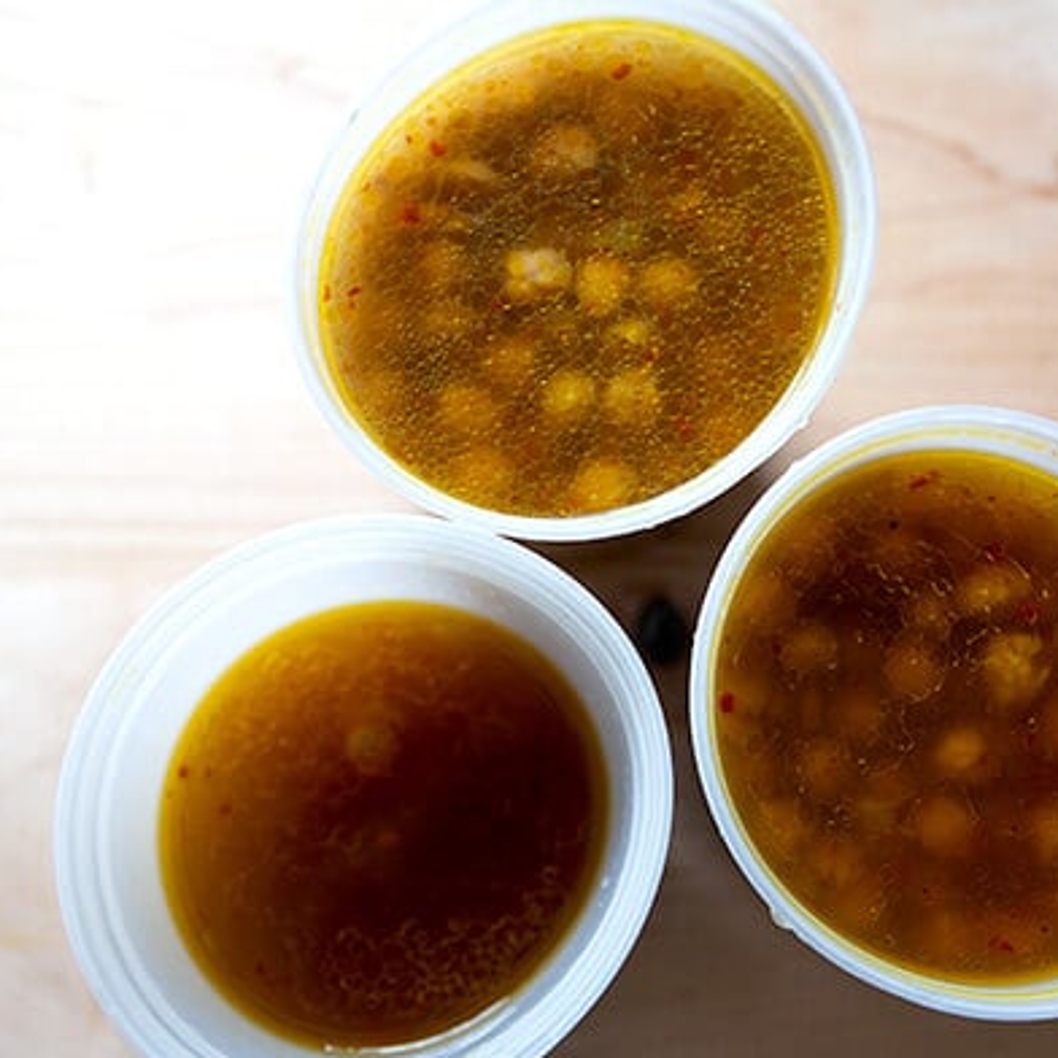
What's the camera's distance to the golden broth at pixel (381, 824)? Round it. Write numbers in words.
Forty-two centimetres

How far back from the lens is the container filled with chickpeas at pixel (981, 716)? Round it. Write numbers in words.
Forty centimetres

Please report the distance between the lens and the surface at (1056, 686). Round it. Write numbers in words.
Forty centimetres

